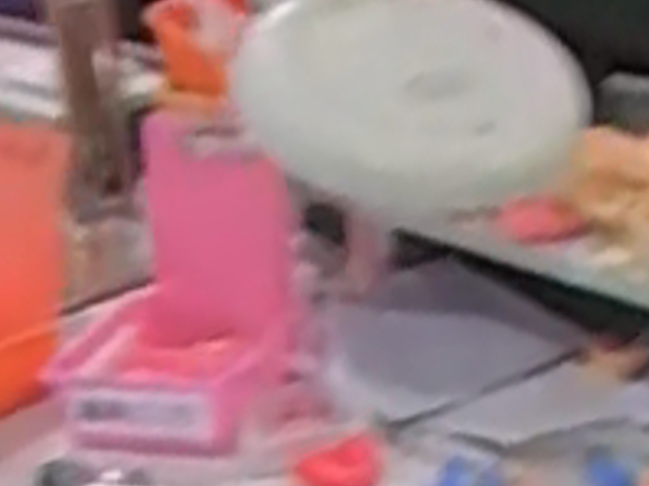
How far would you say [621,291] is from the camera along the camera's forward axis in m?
1.31

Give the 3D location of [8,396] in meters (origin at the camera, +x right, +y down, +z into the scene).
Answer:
(-0.239, 0.116, 1.441)

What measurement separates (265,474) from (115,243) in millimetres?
522

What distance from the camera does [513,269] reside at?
4.478 feet

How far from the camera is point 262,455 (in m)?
1.36

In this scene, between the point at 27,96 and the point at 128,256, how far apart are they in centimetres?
29.2

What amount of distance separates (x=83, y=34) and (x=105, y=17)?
60 millimetres

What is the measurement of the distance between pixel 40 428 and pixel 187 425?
11.2 cm

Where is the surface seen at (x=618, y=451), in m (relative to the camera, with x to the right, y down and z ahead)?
(0.211, 0.150, 1.352)

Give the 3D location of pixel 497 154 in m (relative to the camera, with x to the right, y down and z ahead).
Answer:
(0.110, -0.056, 1.198)

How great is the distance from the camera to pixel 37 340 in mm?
1454

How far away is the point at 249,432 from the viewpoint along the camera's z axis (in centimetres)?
136.3

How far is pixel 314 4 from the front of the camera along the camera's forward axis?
1.20m

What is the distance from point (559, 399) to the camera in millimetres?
1448

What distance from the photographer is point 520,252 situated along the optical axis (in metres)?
1.35

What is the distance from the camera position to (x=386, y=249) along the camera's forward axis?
1.54 metres
